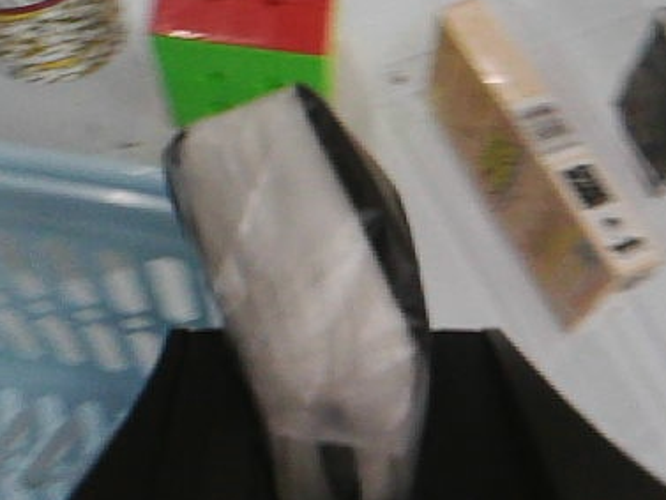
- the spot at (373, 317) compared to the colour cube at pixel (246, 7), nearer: The spot at (373, 317)
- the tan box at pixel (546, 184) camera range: 16 in
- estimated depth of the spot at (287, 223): 4 in
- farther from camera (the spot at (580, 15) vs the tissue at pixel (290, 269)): The spot at (580, 15)
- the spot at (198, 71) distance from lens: 12 in
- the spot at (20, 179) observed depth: 11 in
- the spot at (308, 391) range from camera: 4 in
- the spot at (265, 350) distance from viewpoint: 4 in
